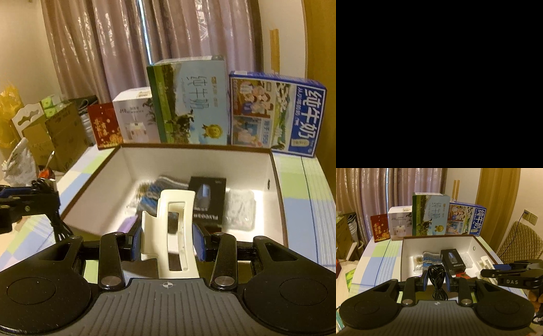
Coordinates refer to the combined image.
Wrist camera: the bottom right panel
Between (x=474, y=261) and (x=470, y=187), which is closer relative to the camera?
(x=474, y=261)

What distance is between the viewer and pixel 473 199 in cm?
67.2

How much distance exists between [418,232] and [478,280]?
0.53 m

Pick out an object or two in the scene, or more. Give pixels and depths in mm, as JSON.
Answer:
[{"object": "striped cloth", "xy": [429, 259], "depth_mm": 436}, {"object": "clip", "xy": [485, 264], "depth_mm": 222}, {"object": "tall green-and-blue milk carton", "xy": [430, 214], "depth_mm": 520}, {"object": "quilted chair", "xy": [520, 244], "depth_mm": 699}, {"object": "open white box", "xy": [407, 246], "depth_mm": 442}, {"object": "blue milk carton", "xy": [466, 220], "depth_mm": 629}]

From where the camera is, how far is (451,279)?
0.365 ft

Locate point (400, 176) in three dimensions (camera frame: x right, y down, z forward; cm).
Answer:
(-52.1, -100.1, 96.6)

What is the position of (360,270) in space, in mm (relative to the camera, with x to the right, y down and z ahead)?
(-371, 93, 357)

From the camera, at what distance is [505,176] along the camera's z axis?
521 mm

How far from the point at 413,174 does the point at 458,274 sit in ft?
4.37

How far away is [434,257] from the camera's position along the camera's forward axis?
46.1 cm

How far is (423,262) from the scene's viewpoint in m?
0.42

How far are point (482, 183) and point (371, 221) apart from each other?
77.8 cm

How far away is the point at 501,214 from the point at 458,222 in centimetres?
51.2

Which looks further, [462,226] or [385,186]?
[385,186]

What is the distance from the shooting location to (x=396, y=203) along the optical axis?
1183 millimetres

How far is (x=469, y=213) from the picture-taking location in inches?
23.60

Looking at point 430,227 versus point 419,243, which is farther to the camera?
point 430,227

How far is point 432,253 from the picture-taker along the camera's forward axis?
494 mm
